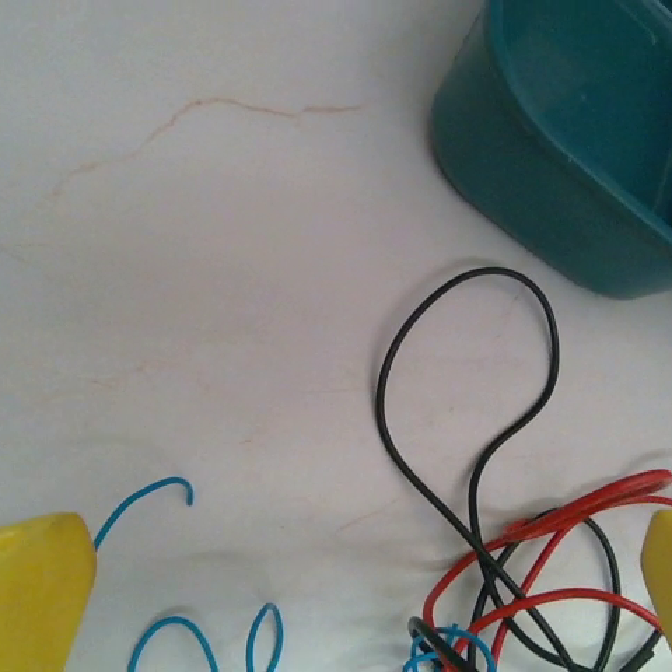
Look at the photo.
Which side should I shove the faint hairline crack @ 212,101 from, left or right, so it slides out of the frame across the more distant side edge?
Left.
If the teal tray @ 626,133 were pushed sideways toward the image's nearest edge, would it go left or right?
Right.
